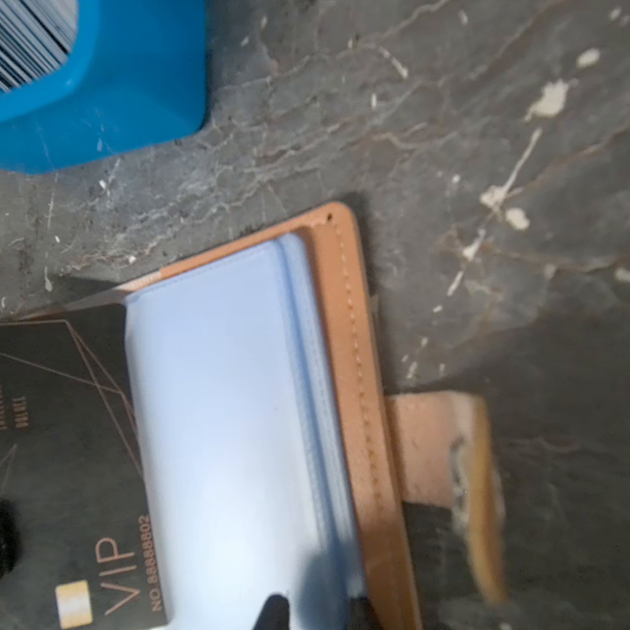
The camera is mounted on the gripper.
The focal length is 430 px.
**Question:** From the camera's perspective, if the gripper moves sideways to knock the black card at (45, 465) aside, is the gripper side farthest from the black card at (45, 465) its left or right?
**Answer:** right

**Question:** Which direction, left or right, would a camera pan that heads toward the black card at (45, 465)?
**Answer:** left

